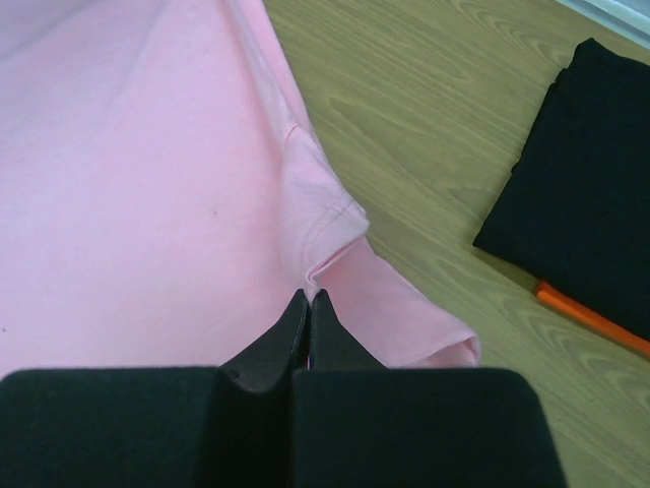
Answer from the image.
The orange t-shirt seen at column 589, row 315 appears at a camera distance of 288 mm.
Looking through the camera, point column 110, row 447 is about 31 mm away.
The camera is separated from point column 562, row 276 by 281 mm.
